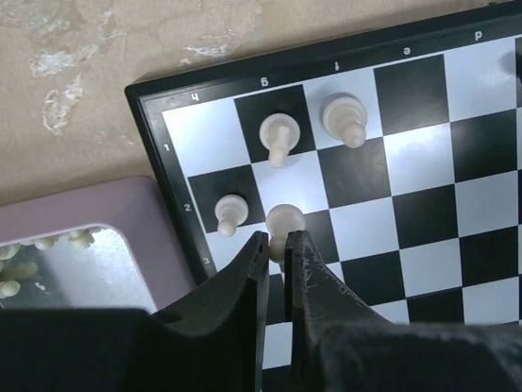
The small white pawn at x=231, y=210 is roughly 18 millimeters across.
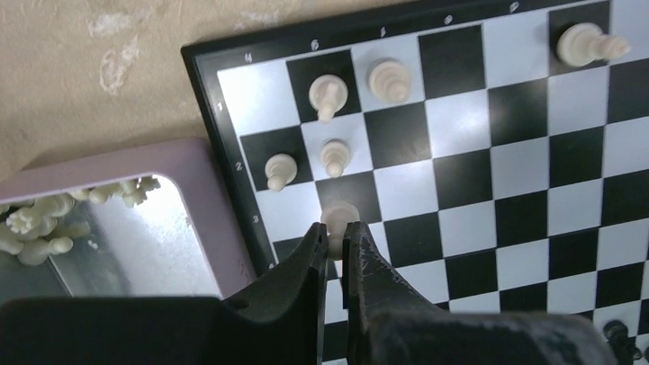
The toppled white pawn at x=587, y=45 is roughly 30 millimeters across.
